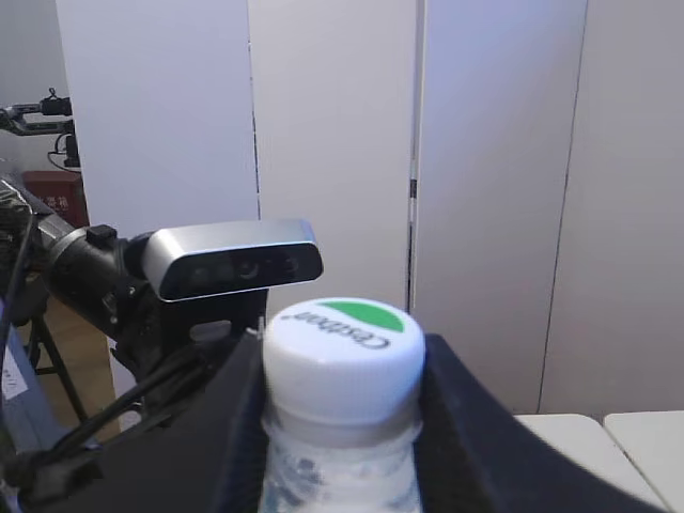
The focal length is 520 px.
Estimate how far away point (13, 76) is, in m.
3.08
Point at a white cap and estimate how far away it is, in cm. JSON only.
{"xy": [343, 357], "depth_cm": 8.9}
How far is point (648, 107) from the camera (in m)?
1.29
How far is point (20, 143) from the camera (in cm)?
340.6
